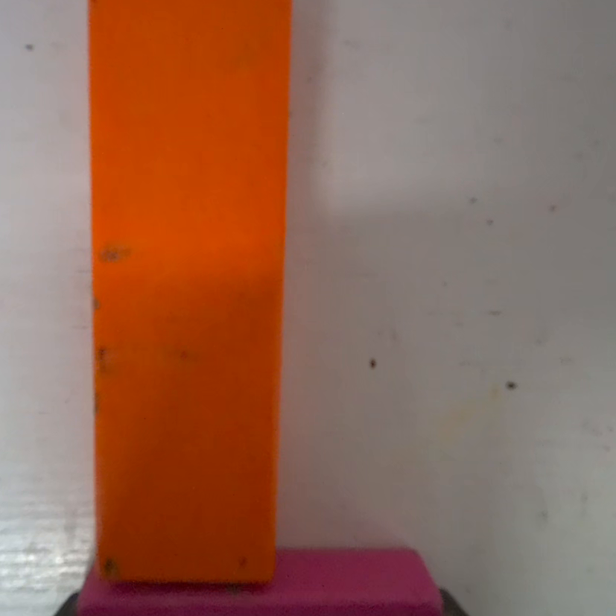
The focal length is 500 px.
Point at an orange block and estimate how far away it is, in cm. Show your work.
Location: (187, 11)
Endpoints: (93, 263), (282, 265)
Size in pixels = √((282 − 93)² + (265 − 263)²) = 189 px
Actual size ≈ 2.8 cm
Depth = focal length × actual size ÷ size in pixels = 500 × 2.8 ÷ 189 = 7.4 cm
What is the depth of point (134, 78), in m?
0.07
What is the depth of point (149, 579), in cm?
7.9
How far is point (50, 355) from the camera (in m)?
0.09
